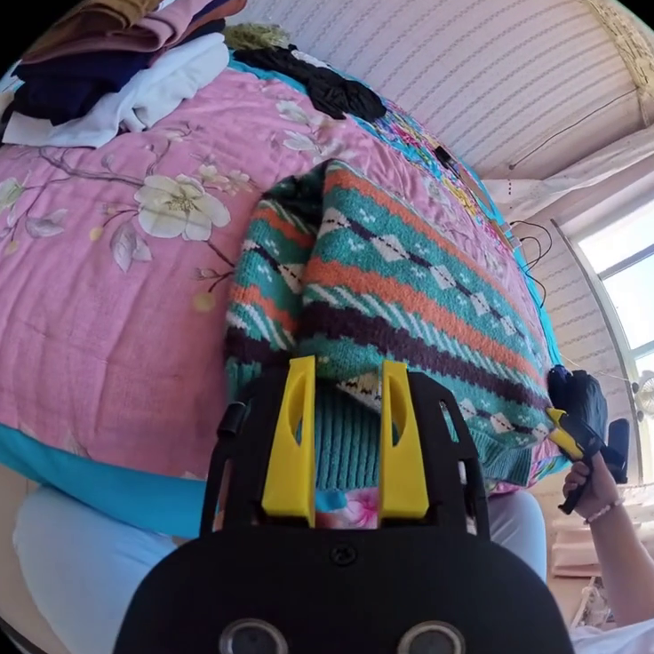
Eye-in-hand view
> The point at [480, 170] vs the point at [452, 499]: how much deeper into the scene is the first?
1.744 m
> What's the distance to the point at [415, 468] from the camera position?
0.065 m
> How far off is the point at [530, 169] from whoever took this picture?
1.594 m
> Find the distance between the point at [179, 424] and the camera.
0.174 m
> Tell me the distance from the viewpoint to the point at [540, 229].
1.743 m
> i need the depth for the point at [192, 253]
0.229 m
